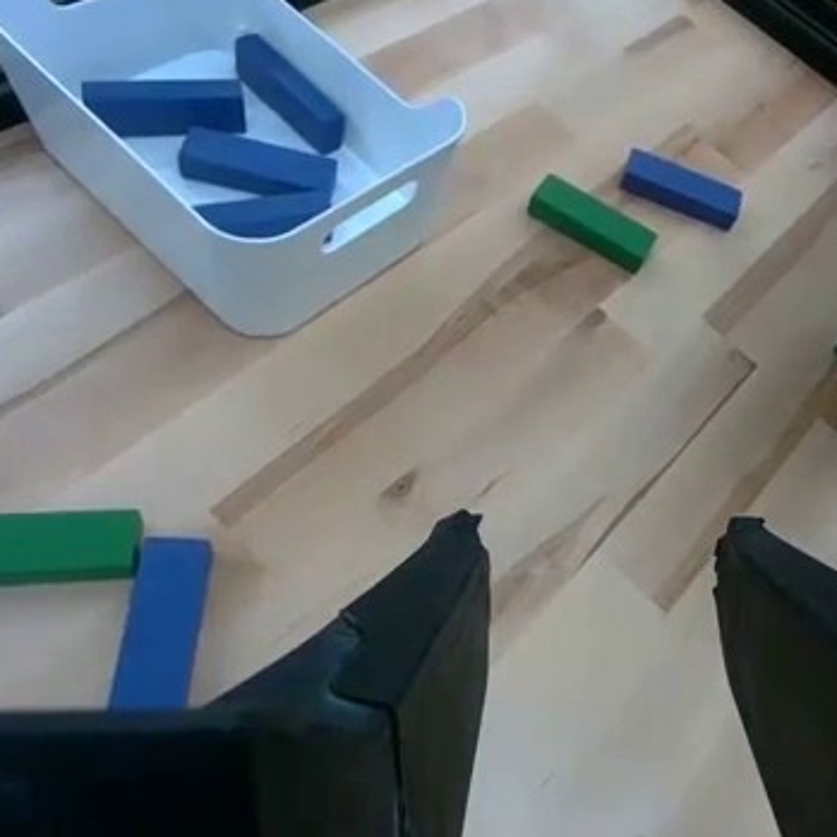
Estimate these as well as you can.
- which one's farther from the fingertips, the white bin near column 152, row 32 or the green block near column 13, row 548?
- The white bin
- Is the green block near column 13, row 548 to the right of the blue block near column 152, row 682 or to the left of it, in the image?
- Left
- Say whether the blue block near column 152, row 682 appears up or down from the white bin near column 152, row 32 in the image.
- Down
